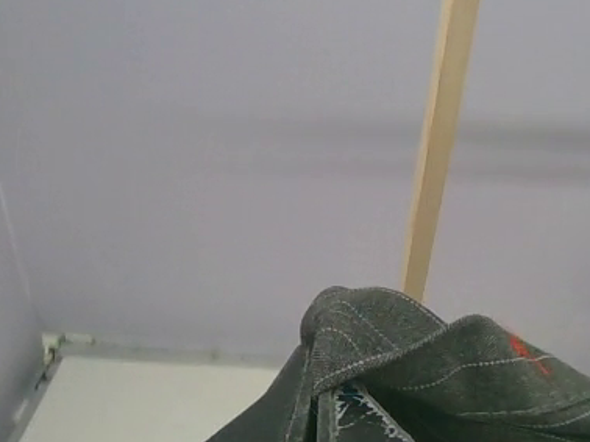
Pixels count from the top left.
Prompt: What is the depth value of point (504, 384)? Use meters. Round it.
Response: 0.12 meters

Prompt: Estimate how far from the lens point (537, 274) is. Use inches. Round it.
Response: 26 inches

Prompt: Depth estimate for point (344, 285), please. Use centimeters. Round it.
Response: 68 centimeters

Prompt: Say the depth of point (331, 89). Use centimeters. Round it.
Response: 57 centimeters

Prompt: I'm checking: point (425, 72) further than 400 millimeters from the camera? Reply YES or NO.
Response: YES

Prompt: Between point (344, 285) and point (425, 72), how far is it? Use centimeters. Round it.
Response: 25 centimeters

